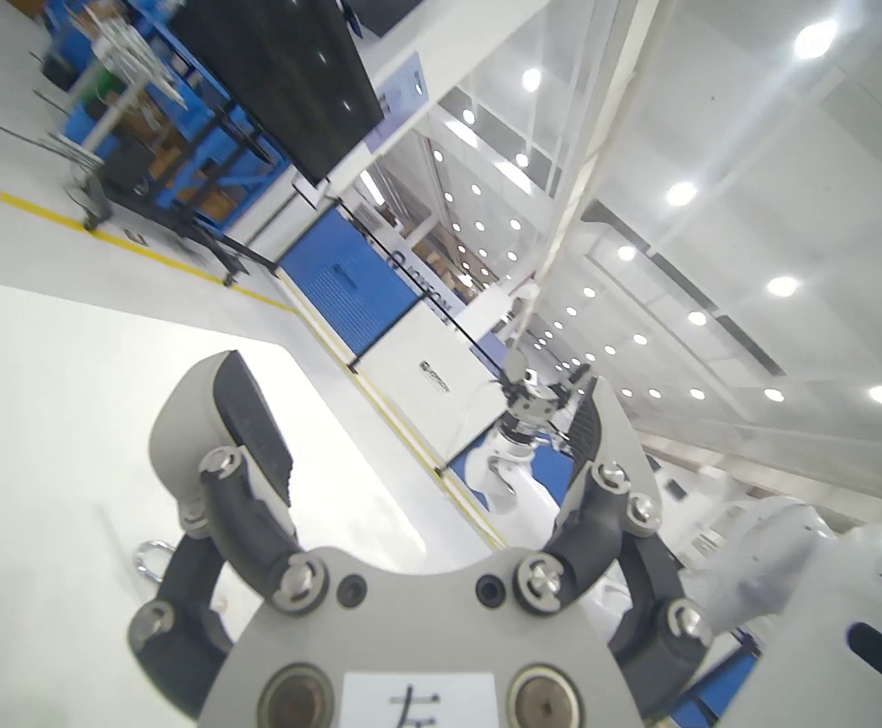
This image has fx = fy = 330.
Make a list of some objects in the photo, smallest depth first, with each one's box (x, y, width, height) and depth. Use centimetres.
- silver metal ring: [506, 665, 76, 63]; 4.9 cm
- silver metal ring: [133, 540, 42, 44]; 27.0 cm
- black wheeled stand: [83, 100, 193, 186]; 175.2 cm
- large black screen: [169, 0, 213, 185]; 185.5 cm
- white partition panel: [358, 303, 147, 157]; 330.7 cm
- blue partition panel: [279, 210, 139, 144]; 347.6 cm

